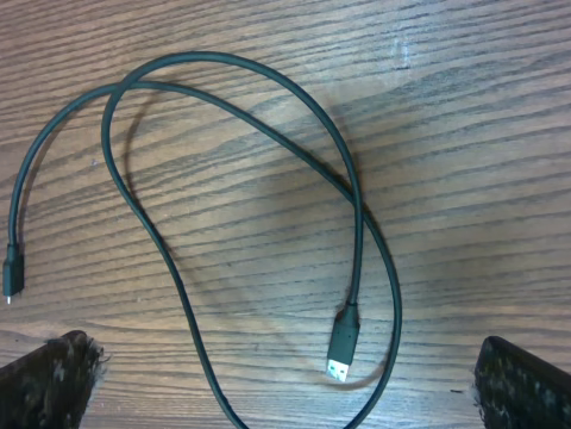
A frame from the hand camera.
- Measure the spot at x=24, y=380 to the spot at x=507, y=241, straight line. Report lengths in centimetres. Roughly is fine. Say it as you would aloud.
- twenty centimetres
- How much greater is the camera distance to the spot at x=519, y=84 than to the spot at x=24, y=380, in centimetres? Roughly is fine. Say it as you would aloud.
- ten centimetres
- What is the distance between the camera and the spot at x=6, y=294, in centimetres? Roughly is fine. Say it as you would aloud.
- twenty-five centimetres
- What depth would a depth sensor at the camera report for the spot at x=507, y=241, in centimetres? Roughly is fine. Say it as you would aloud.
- nineteen centimetres
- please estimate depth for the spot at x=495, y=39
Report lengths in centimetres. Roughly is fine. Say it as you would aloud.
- seventeen centimetres
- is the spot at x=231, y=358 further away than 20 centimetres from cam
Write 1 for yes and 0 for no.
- 1
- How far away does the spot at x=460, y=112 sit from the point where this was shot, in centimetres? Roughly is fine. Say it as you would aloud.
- eighteen centimetres
